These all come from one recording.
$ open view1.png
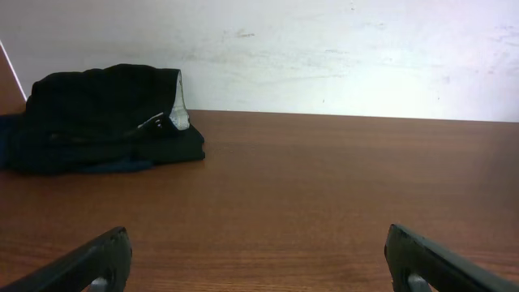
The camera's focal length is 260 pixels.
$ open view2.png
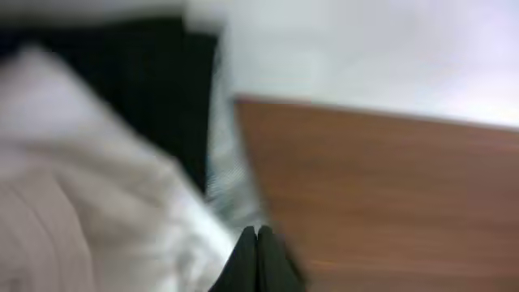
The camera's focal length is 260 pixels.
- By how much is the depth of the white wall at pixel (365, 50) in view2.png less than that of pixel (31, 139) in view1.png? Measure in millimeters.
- 167 mm
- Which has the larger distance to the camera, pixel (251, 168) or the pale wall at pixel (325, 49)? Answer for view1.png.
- the pale wall at pixel (325, 49)
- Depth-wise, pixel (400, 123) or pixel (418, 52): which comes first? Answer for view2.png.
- pixel (418, 52)
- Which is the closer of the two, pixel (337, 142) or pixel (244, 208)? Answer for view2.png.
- pixel (244, 208)
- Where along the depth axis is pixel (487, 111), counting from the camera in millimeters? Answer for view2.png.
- 277 mm
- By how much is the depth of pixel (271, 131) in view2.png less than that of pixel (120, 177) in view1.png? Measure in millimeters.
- 153 mm
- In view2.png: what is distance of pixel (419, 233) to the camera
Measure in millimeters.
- 222 mm
